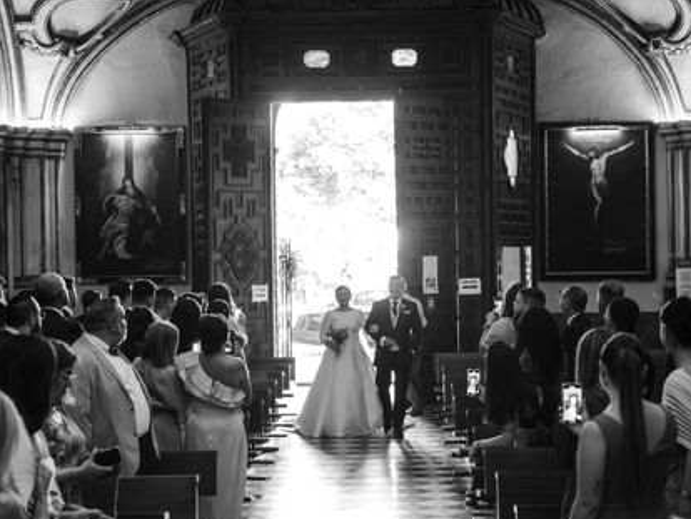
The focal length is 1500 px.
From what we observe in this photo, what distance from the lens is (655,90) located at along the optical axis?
69.8 feet

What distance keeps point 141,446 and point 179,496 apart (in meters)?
0.83

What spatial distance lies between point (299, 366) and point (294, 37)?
24.6 feet

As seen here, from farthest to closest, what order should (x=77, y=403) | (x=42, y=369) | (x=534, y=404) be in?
(x=534, y=404)
(x=77, y=403)
(x=42, y=369)

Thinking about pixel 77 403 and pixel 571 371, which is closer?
pixel 77 403

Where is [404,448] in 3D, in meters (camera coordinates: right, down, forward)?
(0.61, 1.93, 15.31)

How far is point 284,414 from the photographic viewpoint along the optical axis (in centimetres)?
1834

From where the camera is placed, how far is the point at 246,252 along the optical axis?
773 inches

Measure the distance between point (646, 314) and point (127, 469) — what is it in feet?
45.5

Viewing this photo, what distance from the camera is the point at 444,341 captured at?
64.8ft

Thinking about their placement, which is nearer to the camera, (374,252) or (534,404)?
(534,404)

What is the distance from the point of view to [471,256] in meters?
19.9

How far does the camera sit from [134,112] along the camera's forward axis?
21495 millimetres

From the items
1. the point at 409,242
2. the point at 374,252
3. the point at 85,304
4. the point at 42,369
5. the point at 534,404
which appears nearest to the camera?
the point at 42,369

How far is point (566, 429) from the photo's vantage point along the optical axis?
253 inches

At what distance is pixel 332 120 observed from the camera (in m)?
33.3

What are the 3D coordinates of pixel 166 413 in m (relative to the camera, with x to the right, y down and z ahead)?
(-1.15, 0.98, 9.56)

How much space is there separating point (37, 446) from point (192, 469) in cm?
391

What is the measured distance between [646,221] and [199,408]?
1290cm

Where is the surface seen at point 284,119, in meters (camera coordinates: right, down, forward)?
(-1.41, -3.24, 34.67)

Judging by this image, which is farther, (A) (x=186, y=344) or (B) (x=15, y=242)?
(B) (x=15, y=242)

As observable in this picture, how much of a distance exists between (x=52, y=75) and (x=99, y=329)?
13.5 meters

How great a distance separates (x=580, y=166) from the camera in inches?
842
